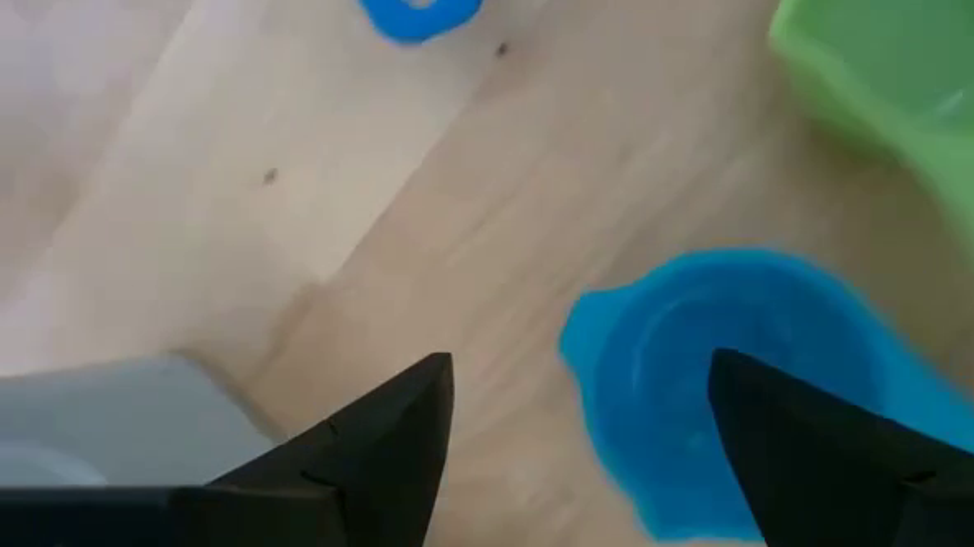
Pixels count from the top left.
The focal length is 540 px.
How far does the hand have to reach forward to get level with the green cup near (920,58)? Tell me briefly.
Estimated 44 millimetres.

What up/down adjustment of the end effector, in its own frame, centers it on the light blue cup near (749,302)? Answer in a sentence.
I'd say 10 millimetres up.

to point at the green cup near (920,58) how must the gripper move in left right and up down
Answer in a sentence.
Move 85 millimetres right and 64 millimetres up to align with the green cup near (920,58).

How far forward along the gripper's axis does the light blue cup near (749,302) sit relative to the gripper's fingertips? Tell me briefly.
17 millimetres ahead.

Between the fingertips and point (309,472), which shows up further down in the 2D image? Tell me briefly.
In the 2D image, point (309,472) appears further down.

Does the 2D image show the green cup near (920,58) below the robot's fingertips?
No.

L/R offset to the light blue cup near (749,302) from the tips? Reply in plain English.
40 millimetres right to line up with the light blue cup near (749,302).

